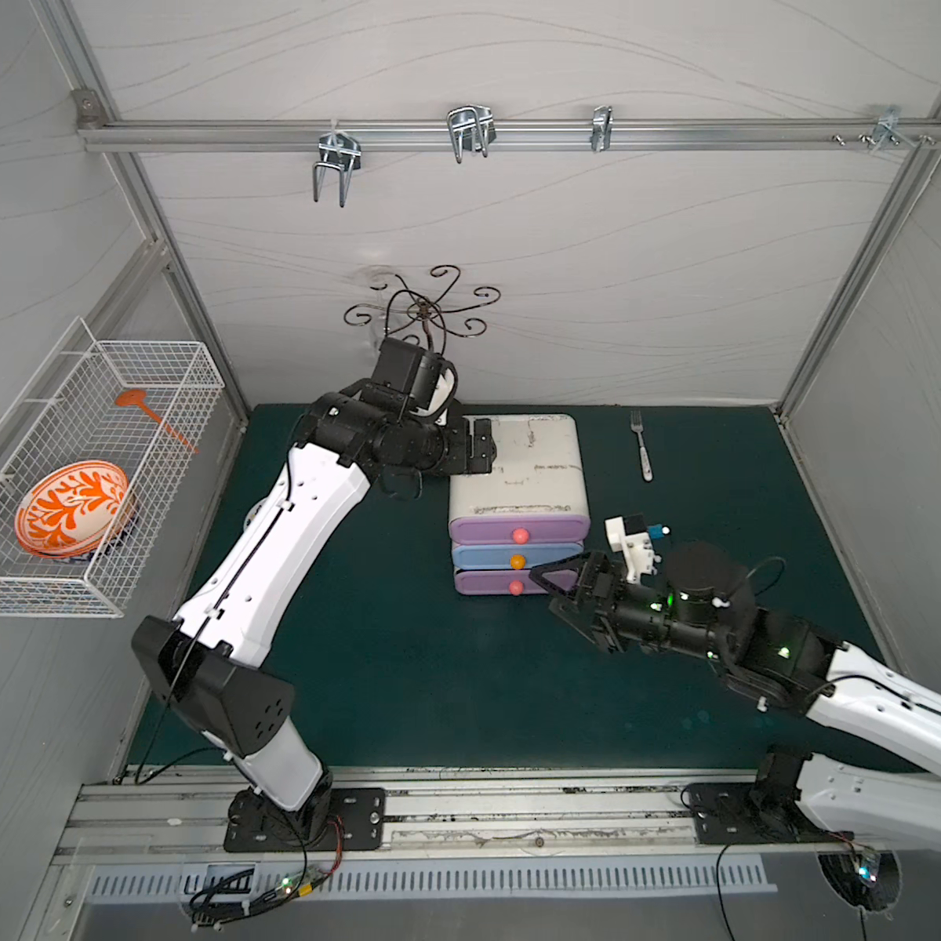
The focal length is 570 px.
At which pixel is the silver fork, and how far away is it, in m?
(634, 417), 1.218 m
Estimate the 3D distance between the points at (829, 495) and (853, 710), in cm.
78.5
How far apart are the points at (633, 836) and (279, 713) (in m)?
0.523
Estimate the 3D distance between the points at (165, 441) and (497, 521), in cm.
42.5
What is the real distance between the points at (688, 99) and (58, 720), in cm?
114.5
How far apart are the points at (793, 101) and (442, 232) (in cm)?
54.6
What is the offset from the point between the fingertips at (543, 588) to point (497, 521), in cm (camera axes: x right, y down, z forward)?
-5.3, -6.6, 12.2
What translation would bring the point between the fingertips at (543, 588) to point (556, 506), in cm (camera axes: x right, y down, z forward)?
2.9, -8.7, 12.2
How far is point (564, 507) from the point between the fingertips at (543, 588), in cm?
15.4
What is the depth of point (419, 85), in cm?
79.6
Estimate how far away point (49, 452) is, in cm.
68.1
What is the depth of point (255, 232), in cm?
94.4
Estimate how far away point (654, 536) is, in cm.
65.9
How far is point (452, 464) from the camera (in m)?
0.665
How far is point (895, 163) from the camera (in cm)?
88.7
